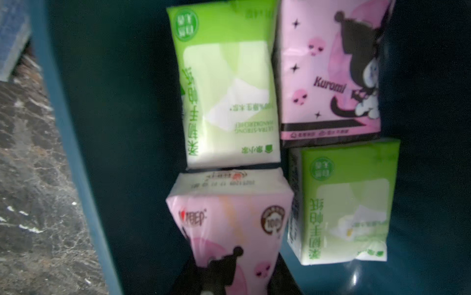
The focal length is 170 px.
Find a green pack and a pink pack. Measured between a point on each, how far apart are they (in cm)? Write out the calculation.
Green pack: pixel (342, 178), depth ≈ 8.9 cm
Pink pack: pixel (331, 33), depth ≈ 7.4 cm
Gap across the image ≈ 6.5 cm
Depth gap = 8.9 − 7.4 = 1.5 cm
Total distance = √(gap across the image² + depth gap²) = √(6.5² + 1.5²) = 6.7 cm
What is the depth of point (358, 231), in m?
0.097
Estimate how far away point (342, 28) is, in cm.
7.3
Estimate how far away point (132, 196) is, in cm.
7.2
